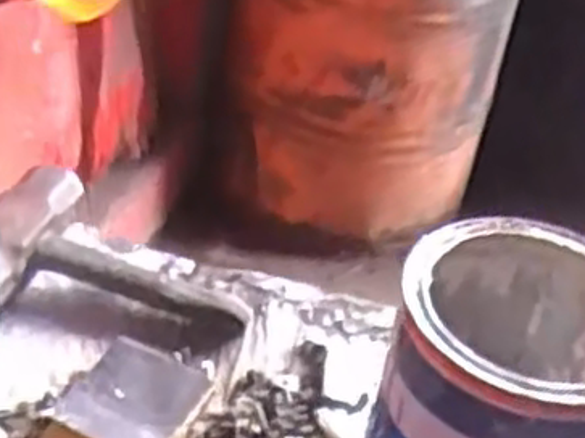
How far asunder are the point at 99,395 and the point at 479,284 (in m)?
0.303

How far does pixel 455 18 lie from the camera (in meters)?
1.822

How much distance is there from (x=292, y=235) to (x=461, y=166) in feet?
1.205

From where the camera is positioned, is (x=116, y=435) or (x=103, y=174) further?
(x=103, y=174)

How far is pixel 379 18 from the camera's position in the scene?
5.859 feet

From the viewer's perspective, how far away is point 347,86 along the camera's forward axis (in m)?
1.956

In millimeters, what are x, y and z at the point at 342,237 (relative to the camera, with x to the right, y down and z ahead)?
(99, 37, 2100)

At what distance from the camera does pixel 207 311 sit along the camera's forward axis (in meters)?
0.901

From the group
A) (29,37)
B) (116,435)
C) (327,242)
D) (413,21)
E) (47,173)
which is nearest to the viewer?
(116,435)

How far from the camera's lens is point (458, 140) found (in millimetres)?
2099

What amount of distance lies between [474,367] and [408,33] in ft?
4.184

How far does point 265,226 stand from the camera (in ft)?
6.573

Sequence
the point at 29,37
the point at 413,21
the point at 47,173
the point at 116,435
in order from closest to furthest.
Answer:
the point at 116,435 < the point at 47,173 < the point at 29,37 < the point at 413,21

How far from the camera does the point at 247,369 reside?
876 millimetres

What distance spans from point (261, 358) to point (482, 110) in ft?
4.202

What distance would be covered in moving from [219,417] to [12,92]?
0.774 m

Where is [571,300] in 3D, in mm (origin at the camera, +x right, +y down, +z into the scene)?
(198, 58, 757)

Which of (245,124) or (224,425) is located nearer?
(224,425)

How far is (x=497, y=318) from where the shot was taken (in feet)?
2.604

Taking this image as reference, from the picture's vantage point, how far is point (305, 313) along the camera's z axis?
91.7cm

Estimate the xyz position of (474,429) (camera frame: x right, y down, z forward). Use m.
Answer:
(0.109, 0.126, 0.633)

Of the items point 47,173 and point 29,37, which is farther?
point 29,37

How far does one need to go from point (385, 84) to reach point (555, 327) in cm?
107.6
